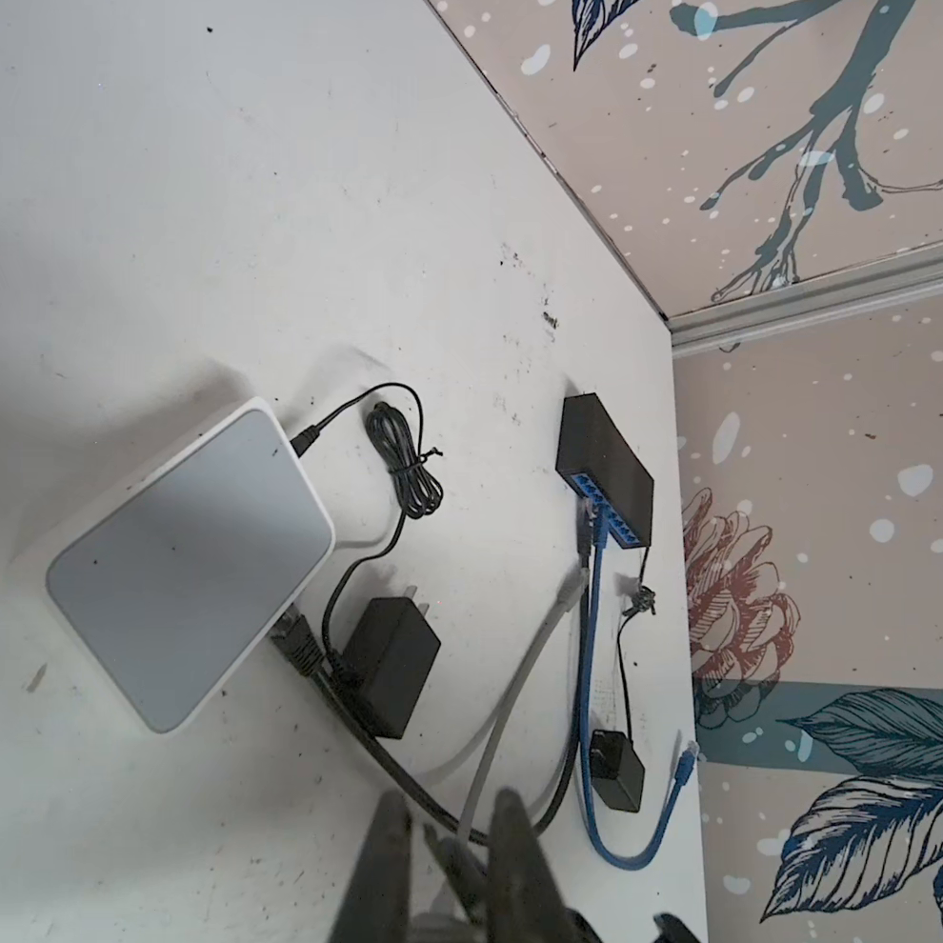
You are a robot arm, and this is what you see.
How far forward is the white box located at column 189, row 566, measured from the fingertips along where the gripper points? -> approx. 11.7 centimeters
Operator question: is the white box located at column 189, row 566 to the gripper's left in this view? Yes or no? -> yes
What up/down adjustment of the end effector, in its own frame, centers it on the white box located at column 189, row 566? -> down 4.2 centimeters
